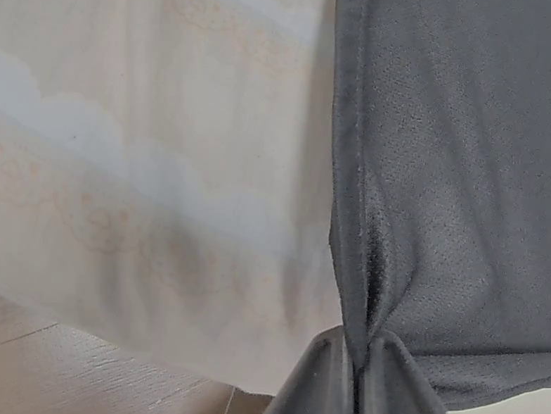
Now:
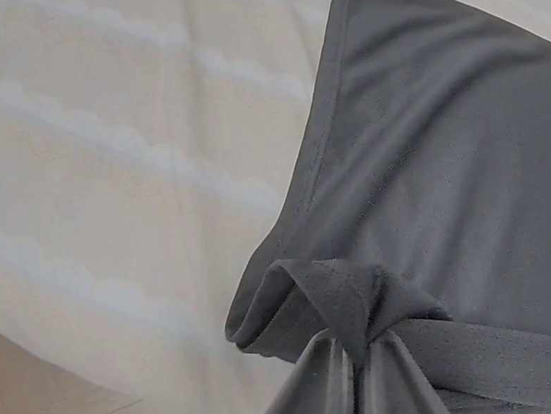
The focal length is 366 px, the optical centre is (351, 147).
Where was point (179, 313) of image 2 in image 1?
[92, 128]
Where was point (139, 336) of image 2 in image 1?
[13, 160]
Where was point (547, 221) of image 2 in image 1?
out of view
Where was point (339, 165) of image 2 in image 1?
out of view
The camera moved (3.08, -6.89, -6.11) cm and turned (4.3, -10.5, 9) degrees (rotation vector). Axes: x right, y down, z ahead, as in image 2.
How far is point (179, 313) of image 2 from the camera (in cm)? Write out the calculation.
In image 1: (92, 128)
Lens distortion: too large to triangulate
Estimated depth ≈ 15.9 cm
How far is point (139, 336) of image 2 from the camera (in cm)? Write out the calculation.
In image 1: (13, 160)
Lens distortion: too large to triangulate
Estimated depth ≈ 14.9 cm
